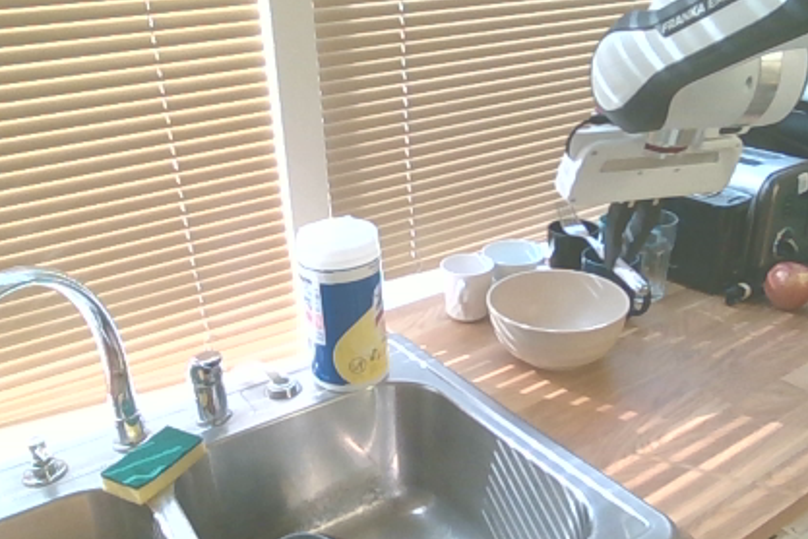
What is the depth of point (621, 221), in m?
0.870
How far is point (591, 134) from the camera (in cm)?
77.5
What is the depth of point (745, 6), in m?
0.505
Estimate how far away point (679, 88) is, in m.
0.588
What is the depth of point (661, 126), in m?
0.643
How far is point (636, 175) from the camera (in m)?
0.804
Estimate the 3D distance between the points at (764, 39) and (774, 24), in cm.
1.3
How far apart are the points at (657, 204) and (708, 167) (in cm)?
6.4
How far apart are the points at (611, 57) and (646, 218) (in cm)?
27.3
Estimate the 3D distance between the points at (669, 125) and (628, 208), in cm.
20.9
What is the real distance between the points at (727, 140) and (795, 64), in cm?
17.3
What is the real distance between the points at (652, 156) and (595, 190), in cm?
6.7
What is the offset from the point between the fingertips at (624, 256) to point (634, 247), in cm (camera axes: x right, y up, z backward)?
0.5, 1.1, 2.0
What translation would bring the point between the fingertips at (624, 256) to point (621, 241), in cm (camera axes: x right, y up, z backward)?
-1.0, 1.8, 1.8
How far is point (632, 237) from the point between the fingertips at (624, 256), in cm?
3.9
